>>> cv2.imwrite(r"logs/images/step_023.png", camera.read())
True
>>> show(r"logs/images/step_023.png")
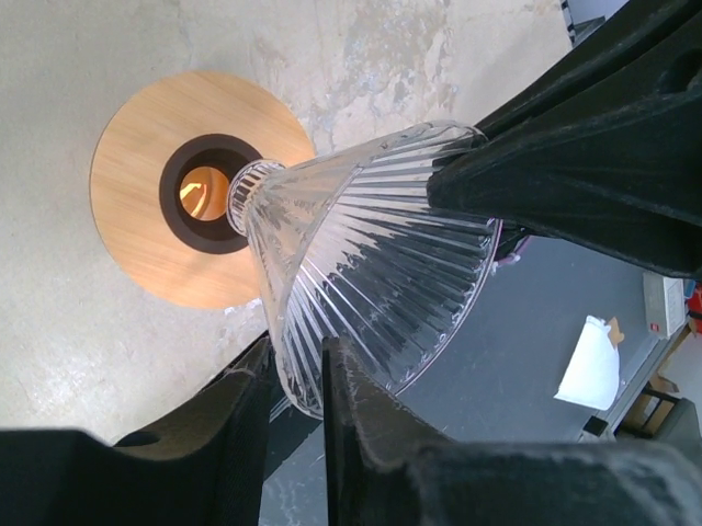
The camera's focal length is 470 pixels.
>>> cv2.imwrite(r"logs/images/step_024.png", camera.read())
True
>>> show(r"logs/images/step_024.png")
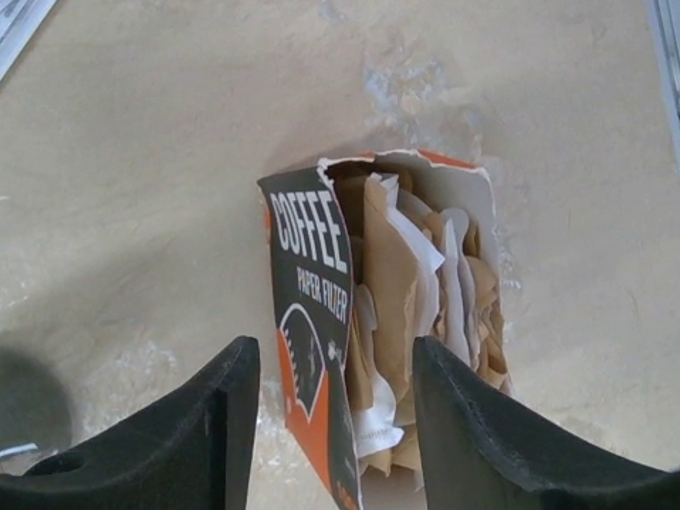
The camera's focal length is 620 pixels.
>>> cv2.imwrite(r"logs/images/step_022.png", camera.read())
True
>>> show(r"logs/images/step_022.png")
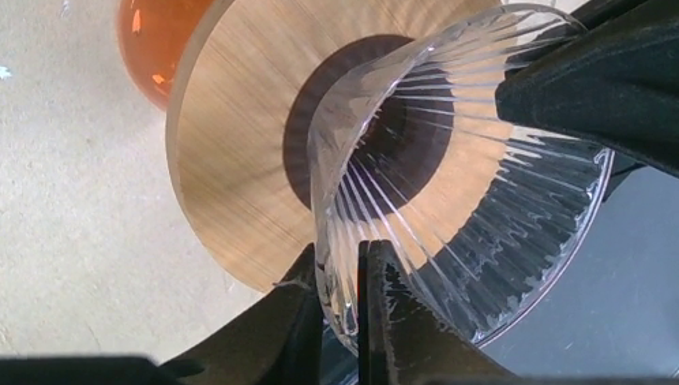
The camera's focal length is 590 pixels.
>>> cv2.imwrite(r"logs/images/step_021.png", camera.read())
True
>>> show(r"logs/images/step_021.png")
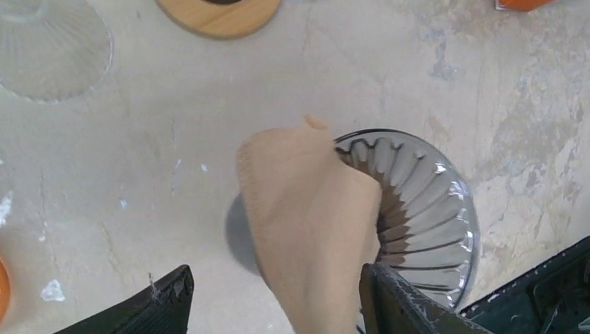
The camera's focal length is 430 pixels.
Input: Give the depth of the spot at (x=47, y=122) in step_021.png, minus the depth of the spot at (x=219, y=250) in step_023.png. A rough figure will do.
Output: 10 centimetres
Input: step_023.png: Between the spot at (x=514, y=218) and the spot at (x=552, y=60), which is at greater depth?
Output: the spot at (x=552, y=60)
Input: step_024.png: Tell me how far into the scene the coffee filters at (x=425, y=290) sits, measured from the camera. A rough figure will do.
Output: 18 centimetres
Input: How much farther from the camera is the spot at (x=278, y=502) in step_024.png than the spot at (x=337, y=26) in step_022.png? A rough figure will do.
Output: 18 centimetres
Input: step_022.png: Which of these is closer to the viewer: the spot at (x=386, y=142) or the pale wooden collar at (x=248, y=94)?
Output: the pale wooden collar at (x=248, y=94)
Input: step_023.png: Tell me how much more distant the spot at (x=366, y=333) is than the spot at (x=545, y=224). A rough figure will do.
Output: 3 centimetres
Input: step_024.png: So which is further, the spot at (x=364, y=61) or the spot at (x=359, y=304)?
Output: the spot at (x=364, y=61)
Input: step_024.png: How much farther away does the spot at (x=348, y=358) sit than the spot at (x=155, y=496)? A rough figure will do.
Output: 14 centimetres
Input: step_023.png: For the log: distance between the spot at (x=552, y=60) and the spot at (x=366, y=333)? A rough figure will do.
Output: 55 centimetres
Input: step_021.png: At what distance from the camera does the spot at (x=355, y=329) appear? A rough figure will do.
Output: 20 centimetres
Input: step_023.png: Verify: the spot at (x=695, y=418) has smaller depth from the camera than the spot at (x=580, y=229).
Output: nope
